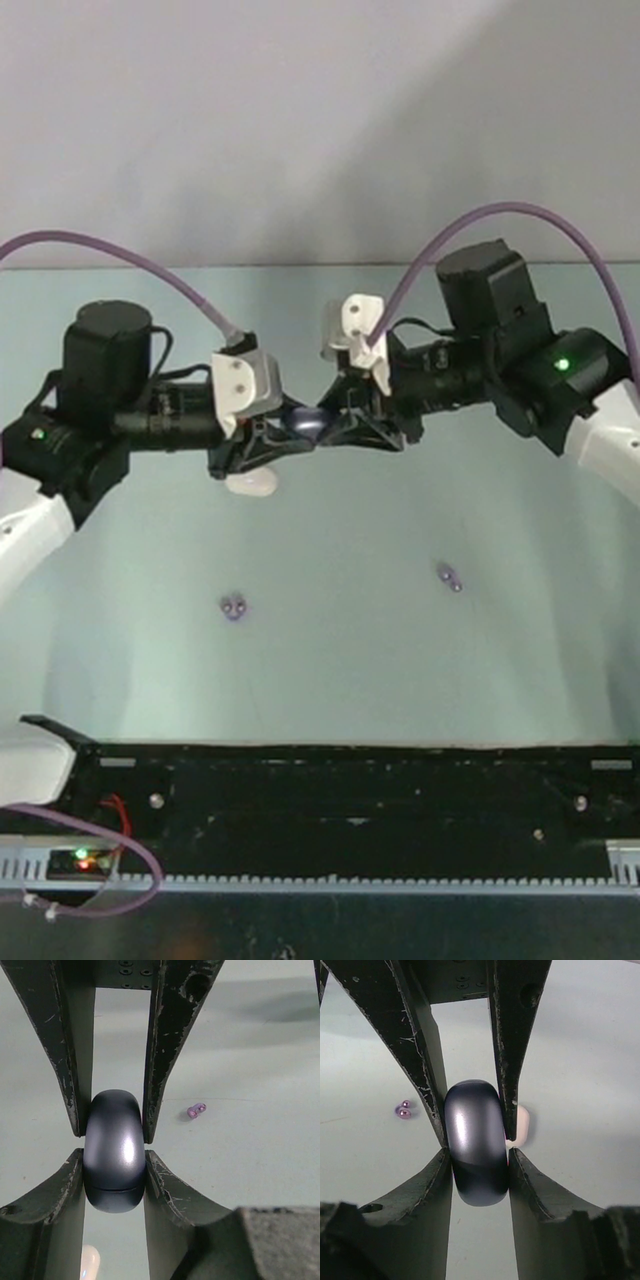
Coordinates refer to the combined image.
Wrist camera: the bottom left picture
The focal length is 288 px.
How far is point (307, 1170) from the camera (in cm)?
37.1
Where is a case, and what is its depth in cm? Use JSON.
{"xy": [113, 1154], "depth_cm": 11.8}
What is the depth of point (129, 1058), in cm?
51.4
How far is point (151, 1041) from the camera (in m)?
0.107
